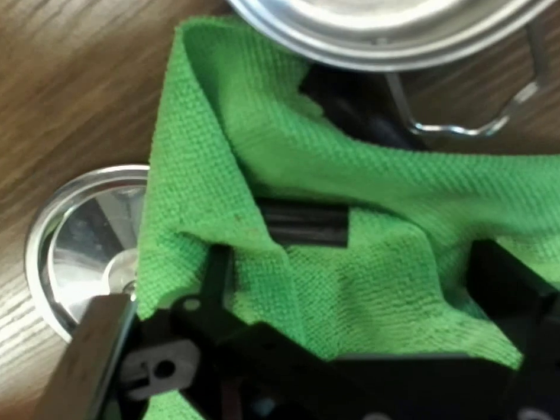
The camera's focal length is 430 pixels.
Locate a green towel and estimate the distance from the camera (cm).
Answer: (374,281), 15.3cm
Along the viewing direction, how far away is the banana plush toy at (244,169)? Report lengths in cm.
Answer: can't see any banana plush toy
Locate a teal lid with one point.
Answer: no teal lid in view
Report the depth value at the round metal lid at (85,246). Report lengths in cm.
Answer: 16.5
